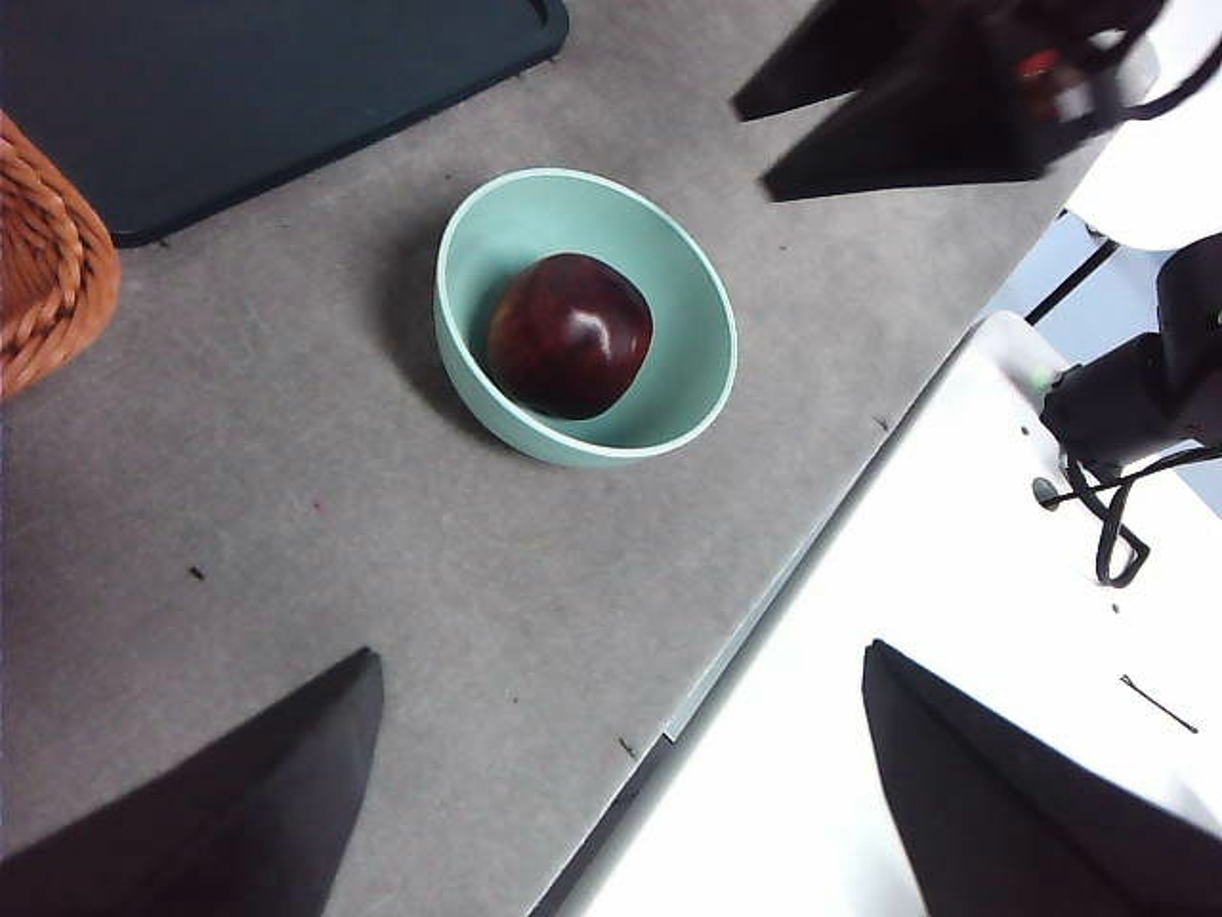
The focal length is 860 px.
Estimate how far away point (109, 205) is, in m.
0.303
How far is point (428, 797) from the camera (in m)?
0.284
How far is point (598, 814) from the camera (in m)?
0.306
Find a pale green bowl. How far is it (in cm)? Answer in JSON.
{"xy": [531, 214], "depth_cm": 35.1}
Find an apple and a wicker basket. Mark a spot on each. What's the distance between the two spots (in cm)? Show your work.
Apple: at (569, 333), depth ≈ 31.4 cm
Wicker basket: at (58, 253), depth ≈ 23.7 cm
Gap in the image plane ≈ 13.5 cm
Depth gap = 31.4 − 23.7 = 7.7 cm
Straight-line distance = √(gap in the image plane² + depth gap²) = √(13.5² + 7.7²) = 15.5 cm
